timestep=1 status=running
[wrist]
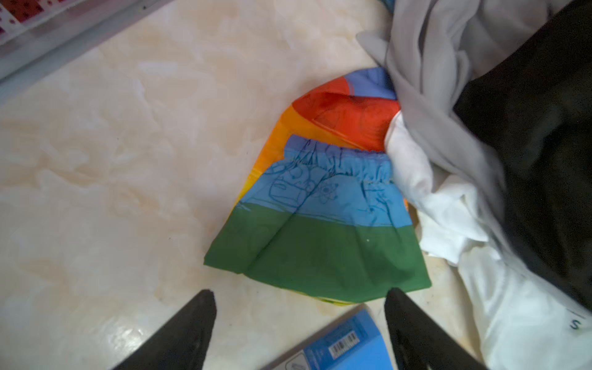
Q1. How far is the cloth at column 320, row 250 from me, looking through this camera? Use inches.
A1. about 5.6 inches

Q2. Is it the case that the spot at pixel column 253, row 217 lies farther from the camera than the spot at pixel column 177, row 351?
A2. yes

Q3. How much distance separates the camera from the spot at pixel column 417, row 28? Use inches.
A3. about 6.7 inches

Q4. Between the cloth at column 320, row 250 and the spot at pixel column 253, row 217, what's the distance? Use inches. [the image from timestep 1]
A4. about 2.0 inches

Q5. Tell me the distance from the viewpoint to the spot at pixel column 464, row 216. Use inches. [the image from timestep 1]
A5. about 6.2 inches

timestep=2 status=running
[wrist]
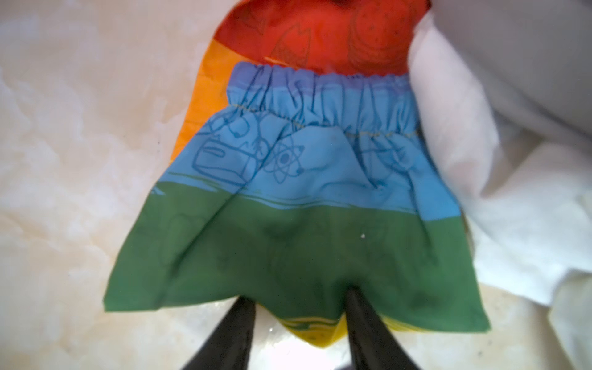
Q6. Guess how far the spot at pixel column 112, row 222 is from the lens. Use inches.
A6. about 3.9 inches

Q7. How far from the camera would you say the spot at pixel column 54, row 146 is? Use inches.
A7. about 3.9 inches

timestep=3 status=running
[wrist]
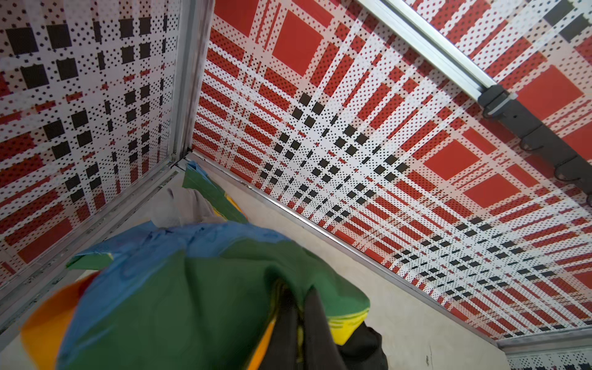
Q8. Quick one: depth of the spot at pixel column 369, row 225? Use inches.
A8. about 23.7 inches

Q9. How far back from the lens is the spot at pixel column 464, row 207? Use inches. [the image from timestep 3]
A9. about 18.9 inches

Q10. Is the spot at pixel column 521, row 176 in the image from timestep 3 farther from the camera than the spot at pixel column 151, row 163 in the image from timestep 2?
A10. yes

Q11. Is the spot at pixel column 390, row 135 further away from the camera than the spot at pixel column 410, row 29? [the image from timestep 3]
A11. yes

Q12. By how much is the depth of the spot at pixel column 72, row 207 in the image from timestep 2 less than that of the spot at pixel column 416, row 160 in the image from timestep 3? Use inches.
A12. 13.5 inches

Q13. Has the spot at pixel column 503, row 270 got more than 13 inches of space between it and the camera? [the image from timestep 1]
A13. no

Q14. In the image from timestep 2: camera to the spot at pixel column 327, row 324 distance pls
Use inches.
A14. about 3.1 inches

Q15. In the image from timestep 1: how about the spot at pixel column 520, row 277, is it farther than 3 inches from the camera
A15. yes

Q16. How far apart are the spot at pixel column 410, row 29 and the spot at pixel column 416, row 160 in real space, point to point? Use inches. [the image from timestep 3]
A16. about 9.3 inches

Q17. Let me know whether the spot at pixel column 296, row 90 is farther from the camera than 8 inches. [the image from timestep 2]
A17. no

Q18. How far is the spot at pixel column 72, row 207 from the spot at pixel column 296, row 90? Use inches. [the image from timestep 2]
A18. about 4.6 inches

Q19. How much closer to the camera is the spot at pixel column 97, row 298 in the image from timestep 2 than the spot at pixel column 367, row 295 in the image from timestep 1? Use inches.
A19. 1.9 inches

